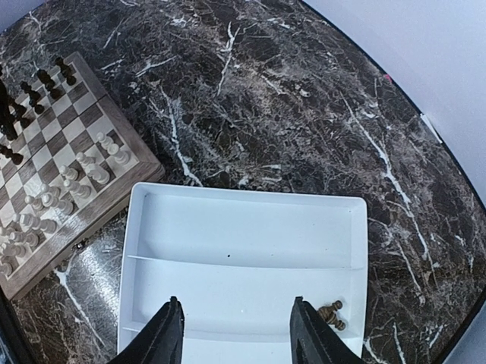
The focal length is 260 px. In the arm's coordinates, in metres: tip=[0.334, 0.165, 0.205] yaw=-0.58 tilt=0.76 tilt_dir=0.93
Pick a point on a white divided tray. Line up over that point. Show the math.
White divided tray: at (235, 253)
Where the gripper would land: (227, 282)
Error right in the picture ~ 0.010 m
Error up in the picture ~ 0.033 m
Picture right, in the arm's axes = (cos(yaw), sin(yaw)) = (cos(-0.58), sin(-0.58)) = (0.836, -0.548)
Picture up, in the arm's axes = (-sin(yaw), cos(yaw)) = (0.548, 0.836)
Move = error right * picture right + error up * picture up = 0.010 * (0.836, -0.548) + 0.033 * (0.548, 0.836) = (0.026, 0.022) m
New position = tip + move = (0.334, 0.165) + (0.026, 0.022) = (0.360, 0.187) m
Length of the move = sqrt(0.026**2 + 0.022**2) = 0.034 m
Lined up before the move (within 0.02 m)? 0.034 >= 0.02, so no
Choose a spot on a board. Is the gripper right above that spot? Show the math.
Board: at (59, 133)
Where the gripper would land: (227, 282)
Error right in the picture ~ -0.235 m
Error up in the picture ~ 0.180 m
Picture right, in the arm's axes = (cos(yaw), sin(yaw)) = (cos(-0.58), sin(-0.58)) = (0.836, -0.548)
Picture up, in the arm's axes = (-sin(yaw), cos(yaw)) = (0.548, 0.836)
Move = error right * picture right + error up * picture up = -0.235 * (0.836, -0.548) + 0.180 * (0.548, 0.836) = (-0.098, 0.279) m
New position = tip + move = (0.334, 0.165) + (-0.098, 0.279) = (0.236, 0.444) m
Length of the move = sqrt((-0.098)**2 + 0.279**2) = 0.296 m
Lined up (within 0.02 m)? 0.296 >= 0.02, so no
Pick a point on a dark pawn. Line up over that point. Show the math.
Dark pawn: at (16, 157)
Where the gripper would land: (227, 282)
Error right in the picture ~ -0.301 m
Error up in the picture ~ 0.141 m
Picture right, in the arm's axes = (cos(yaw), sin(yaw)) = (cos(-0.58), sin(-0.58)) = (0.836, -0.548)
Picture up, in the arm's axes = (-sin(yaw), cos(yaw)) = (0.548, 0.836)
Move = error right * picture right + error up * picture up = -0.301 * (0.836, -0.548) + 0.141 * (0.548, 0.836) = (-0.174, 0.283) m
New position = tip + move = (0.334, 0.165) + (-0.174, 0.283) = (0.160, 0.448) m
Length of the move = sqrt((-0.174)**2 + 0.283**2) = 0.332 m
Lined up before the move (within 0.02 m)? 0.332 >= 0.02, so no
